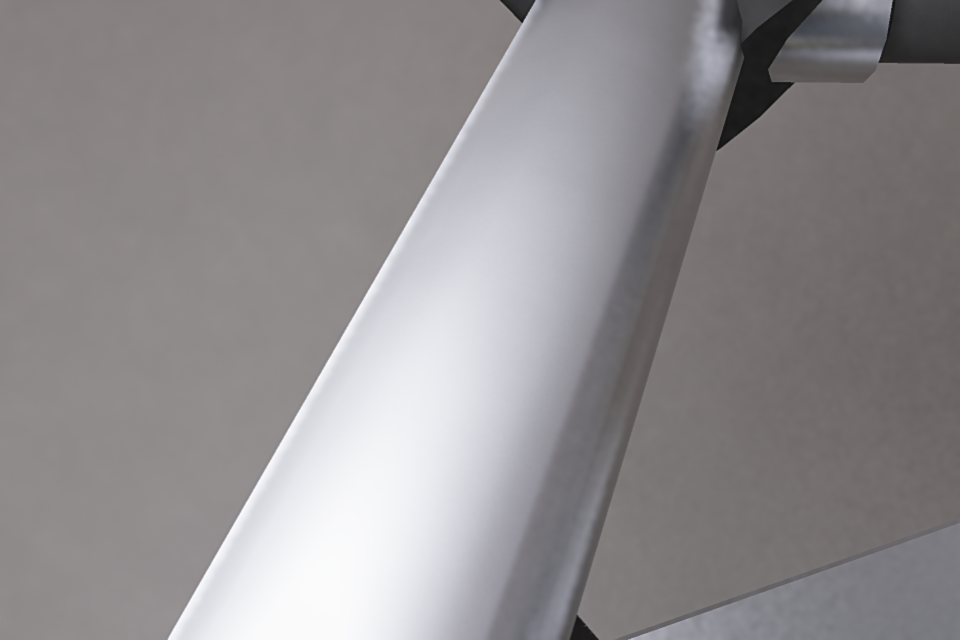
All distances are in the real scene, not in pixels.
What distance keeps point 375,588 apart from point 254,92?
3.740 feet

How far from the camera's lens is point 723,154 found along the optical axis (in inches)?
54.58

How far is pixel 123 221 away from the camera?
1.361m

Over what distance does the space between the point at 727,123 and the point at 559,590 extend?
12.41 inches

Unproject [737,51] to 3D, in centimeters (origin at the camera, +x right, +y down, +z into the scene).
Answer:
(7.9, -8.2, 54.4)

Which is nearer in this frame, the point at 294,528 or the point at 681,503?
the point at 294,528

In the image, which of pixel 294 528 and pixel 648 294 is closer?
pixel 294 528

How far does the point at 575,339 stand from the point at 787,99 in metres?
1.071

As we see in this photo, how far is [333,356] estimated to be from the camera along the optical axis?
37.4 cm

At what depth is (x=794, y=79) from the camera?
607 mm

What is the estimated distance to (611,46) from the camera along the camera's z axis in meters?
0.478

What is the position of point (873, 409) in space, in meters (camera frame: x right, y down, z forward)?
(0.290, 0.066, 1.315)

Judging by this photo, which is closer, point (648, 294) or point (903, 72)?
point (648, 294)

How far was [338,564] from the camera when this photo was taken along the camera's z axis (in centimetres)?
29.8

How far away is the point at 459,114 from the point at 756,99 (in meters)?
0.795

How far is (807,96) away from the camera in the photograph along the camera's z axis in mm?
1405

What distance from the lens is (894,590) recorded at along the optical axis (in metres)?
0.646

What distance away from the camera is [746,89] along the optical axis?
0.595 m

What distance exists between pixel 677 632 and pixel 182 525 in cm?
70.1

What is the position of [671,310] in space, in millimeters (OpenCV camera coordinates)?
(144, -7, 1341)

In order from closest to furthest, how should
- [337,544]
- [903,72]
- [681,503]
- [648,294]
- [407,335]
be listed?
[337,544], [407,335], [648,294], [681,503], [903,72]

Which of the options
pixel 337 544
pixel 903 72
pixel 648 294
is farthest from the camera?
pixel 903 72
